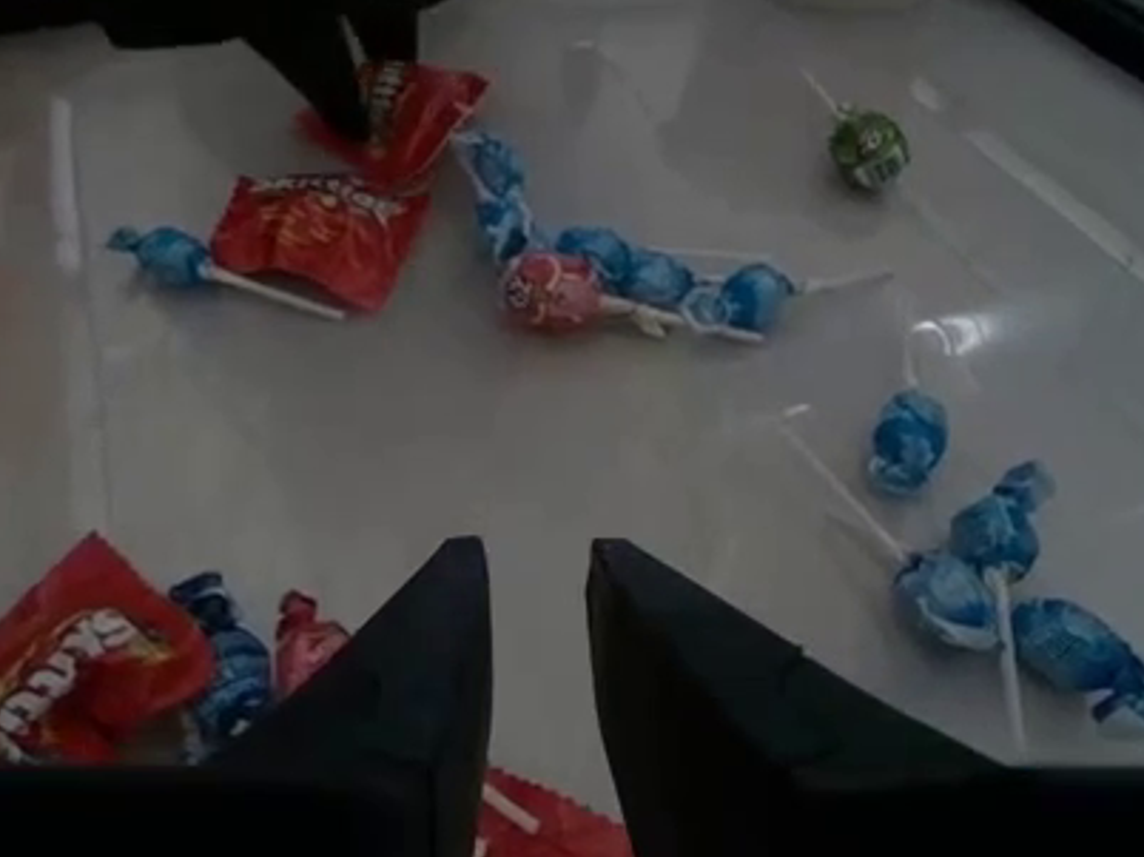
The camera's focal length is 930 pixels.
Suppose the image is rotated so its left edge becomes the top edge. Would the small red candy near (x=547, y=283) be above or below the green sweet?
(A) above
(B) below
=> (A) above
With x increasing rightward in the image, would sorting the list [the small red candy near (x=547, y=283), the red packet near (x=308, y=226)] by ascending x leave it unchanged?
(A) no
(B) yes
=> (A) no
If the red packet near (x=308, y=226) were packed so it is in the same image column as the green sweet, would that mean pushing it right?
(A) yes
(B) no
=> (A) yes
